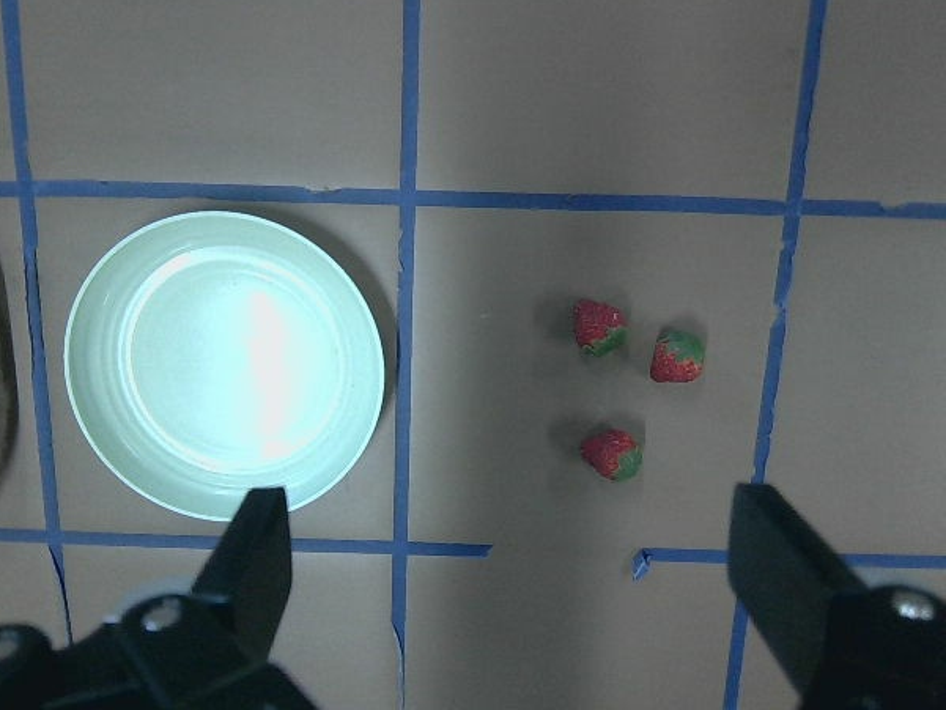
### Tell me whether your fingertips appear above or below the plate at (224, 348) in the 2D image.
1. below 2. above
1

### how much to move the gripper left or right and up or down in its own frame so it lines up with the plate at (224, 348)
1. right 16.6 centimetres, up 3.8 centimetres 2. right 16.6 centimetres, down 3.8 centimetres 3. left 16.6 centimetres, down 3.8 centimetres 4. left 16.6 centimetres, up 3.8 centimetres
3

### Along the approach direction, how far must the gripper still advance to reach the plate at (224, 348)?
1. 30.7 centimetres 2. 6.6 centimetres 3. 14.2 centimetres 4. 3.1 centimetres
1

